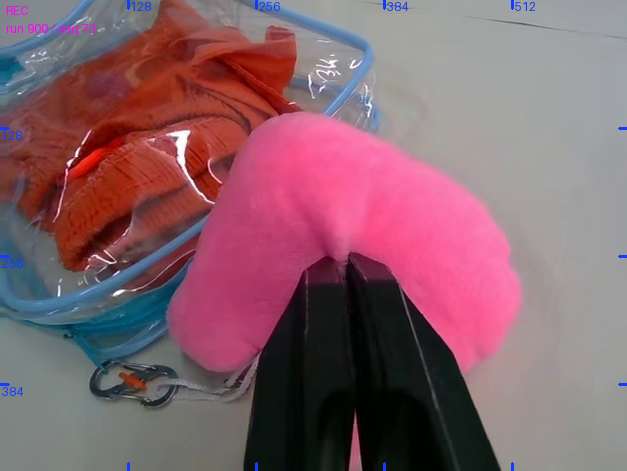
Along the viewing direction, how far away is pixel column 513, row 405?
Roughly 10.9 centimetres.
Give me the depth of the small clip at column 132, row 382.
Roughly 13.7 centimetres.
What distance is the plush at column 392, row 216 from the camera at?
Roughly 9.8 centimetres.
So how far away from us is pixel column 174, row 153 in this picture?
Roughly 14.9 centimetres.
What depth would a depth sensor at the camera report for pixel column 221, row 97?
Roughly 17.2 centimetres.
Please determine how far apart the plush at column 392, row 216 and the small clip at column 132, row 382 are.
Roughly 10.9 centimetres.
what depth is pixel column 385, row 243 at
Roughly 9.7 centimetres.
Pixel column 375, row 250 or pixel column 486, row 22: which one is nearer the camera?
Pixel column 375, row 250.
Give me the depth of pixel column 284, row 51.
Roughly 18.6 centimetres.
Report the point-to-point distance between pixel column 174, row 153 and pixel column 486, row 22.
Roughly 22.6 centimetres.
